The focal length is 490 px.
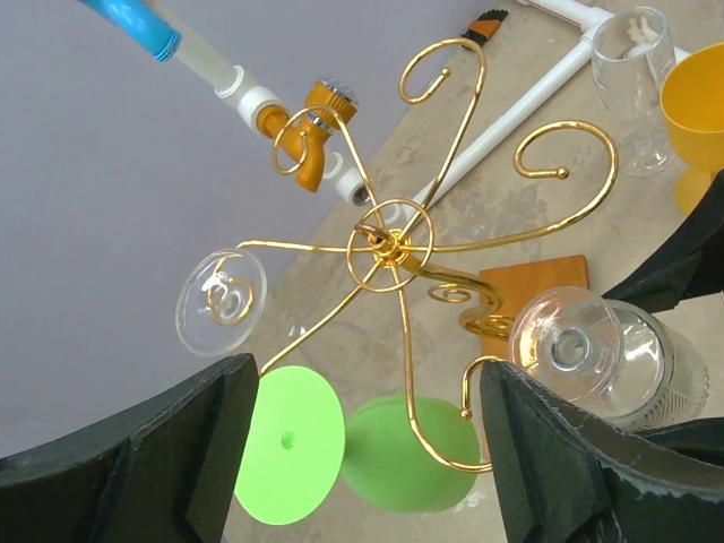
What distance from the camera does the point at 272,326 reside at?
0.756 metres

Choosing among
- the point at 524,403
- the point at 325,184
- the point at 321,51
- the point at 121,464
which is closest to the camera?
the point at 121,464

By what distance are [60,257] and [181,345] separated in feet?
0.723

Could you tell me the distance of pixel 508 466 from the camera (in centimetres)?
9.9

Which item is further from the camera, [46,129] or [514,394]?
[46,129]

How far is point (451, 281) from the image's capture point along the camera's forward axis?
0.318 m

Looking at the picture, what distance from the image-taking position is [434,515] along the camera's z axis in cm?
51.9

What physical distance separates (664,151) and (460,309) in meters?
0.291

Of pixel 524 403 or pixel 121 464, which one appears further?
pixel 524 403

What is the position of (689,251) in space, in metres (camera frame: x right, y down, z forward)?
(0.163, -0.010, 0.231)

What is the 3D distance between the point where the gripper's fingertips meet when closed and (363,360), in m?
0.502

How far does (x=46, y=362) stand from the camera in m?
0.641

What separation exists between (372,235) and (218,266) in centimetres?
10.8

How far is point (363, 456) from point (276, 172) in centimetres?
49.4

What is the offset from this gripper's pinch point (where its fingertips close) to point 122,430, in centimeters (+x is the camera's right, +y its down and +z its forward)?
(-4.2, 0.2, -6.3)

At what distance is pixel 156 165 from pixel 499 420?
593 millimetres

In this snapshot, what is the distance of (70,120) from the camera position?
1.747 ft

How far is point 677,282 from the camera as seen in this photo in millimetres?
252

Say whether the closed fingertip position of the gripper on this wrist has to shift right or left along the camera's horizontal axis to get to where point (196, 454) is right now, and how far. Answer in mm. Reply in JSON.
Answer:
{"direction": "left", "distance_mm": 34}

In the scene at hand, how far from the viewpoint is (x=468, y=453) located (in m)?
0.328

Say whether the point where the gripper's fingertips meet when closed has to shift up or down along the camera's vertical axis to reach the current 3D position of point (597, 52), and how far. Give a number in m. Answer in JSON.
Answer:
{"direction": "up", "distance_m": 0.216}

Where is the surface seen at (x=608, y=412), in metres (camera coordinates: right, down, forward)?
(0.117, 0.067, 0.225)

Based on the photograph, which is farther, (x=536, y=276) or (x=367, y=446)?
(x=536, y=276)

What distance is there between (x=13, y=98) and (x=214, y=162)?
0.698 ft

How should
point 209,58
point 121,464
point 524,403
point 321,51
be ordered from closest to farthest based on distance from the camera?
point 121,464, point 524,403, point 209,58, point 321,51

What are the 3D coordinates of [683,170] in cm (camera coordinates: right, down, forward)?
(35.0, -11.0, 50.6)

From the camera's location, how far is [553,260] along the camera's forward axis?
1.739 feet
